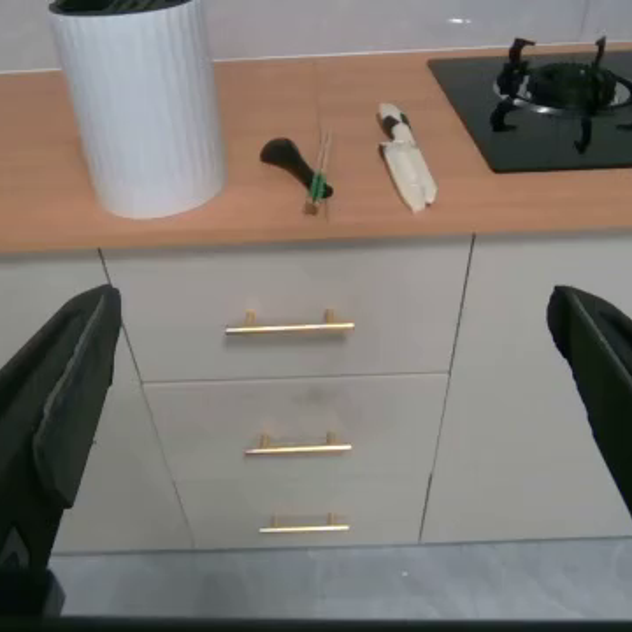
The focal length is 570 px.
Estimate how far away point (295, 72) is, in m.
0.92
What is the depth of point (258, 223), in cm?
55.2
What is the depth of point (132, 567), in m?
1.06
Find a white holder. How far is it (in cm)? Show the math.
Location: (137, 106)
Edge pixels: (76, 114), (214, 92)
Span in the image = sqrt((214 - 76)^2 + (114 - 92)^2) = 140 px
Physical span: about 12.8 cm
Depth = focal length * physical span / span in the image = 570 * 12.8 / 140 = 52.1 cm
